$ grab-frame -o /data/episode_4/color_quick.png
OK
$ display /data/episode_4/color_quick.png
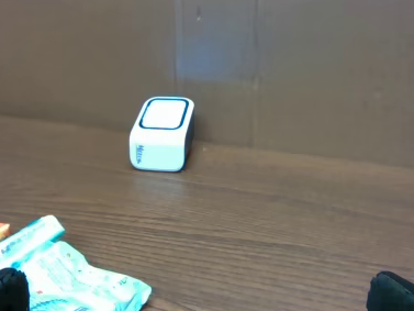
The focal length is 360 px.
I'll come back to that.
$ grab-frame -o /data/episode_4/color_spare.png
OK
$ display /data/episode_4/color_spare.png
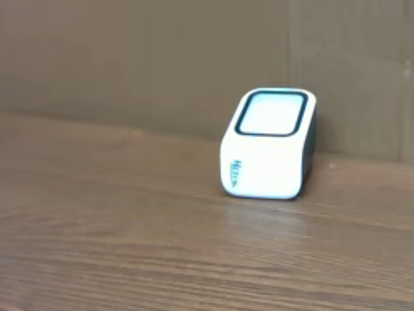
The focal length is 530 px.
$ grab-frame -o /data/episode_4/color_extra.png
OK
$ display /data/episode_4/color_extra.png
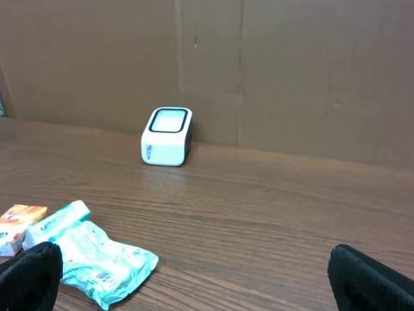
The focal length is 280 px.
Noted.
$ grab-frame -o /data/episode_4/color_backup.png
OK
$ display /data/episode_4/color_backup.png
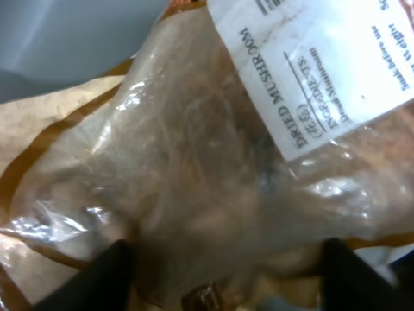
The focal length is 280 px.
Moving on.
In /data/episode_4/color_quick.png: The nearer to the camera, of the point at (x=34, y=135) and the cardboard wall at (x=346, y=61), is the cardboard wall at (x=346, y=61).
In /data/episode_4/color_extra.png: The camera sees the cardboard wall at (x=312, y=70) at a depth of 21 in.
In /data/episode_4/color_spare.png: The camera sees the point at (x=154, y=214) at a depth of 22 in.
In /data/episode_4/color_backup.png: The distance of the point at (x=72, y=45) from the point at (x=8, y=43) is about 1 in.
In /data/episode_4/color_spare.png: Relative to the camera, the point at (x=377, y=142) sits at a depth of 25 in.
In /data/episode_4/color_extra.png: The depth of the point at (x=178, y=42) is 24 in.
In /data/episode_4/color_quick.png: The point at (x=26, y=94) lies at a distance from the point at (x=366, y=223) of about 30 in.
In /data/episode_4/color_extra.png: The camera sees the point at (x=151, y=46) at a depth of 25 in.
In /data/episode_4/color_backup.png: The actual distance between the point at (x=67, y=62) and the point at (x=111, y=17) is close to 1 in.
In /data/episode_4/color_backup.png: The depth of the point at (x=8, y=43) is 4 in.
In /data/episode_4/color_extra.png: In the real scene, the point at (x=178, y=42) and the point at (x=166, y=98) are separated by 5 in, point to point.
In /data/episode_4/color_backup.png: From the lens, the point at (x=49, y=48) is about 4 in away.
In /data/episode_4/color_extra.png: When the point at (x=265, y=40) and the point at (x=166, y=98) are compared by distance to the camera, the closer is the point at (x=265, y=40).
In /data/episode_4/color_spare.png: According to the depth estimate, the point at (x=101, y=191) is 25 in from the camera.
